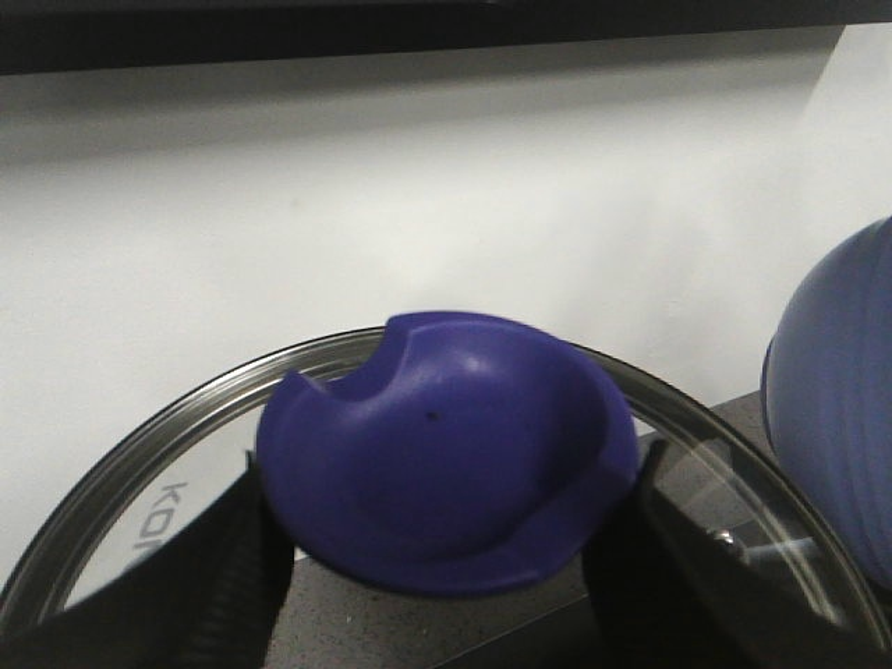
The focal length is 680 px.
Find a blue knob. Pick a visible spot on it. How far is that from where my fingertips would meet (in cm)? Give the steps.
Where the fingertips would meet: at (444, 502), depth ≈ 11.6 cm
Blue knob: at (453, 467), depth ≈ 10.5 cm
Ahead = object depth − fingertip depth = 10.5 − 11.6 = -1.1 cm
Right of the fingertips ≈ 0.1 cm
Down from the fingertips ≈ -0.8 cm
Total distance = √(ahead² + right² + down²) = √((-1.1)² + 0.1² + (-0.8)²) = 1.4 cm
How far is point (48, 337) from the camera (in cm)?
29.3
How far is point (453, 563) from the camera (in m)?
0.089
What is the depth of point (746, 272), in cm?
50.6
